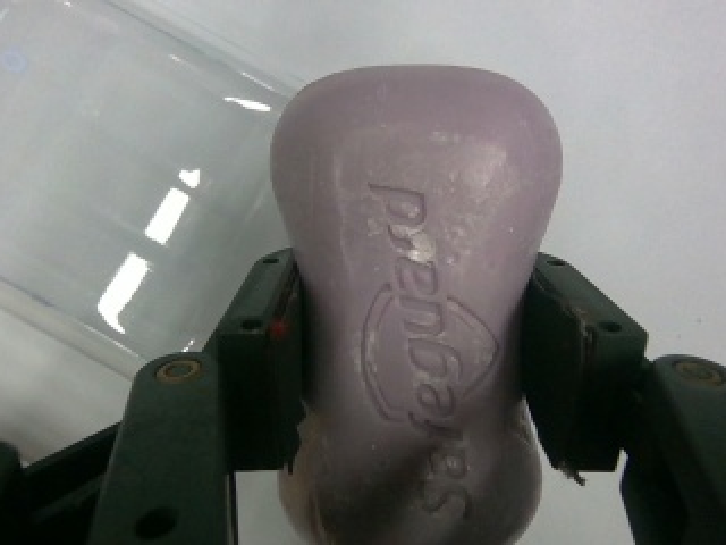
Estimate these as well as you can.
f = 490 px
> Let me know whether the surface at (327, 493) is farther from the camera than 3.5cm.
Yes.
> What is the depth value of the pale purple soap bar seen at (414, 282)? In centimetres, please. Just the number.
7.9
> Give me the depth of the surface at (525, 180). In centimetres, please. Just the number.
7.8
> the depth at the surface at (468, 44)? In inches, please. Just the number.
6.1
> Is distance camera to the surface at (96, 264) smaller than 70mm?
No.
